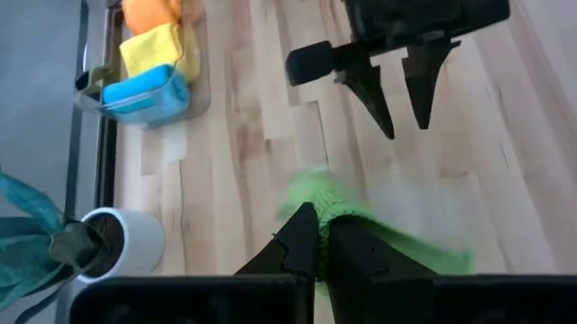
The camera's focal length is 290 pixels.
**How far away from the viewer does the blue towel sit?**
Roughly 16.7 in.

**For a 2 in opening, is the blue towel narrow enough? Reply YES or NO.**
NO.

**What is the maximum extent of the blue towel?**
Roughly 4.6 in.

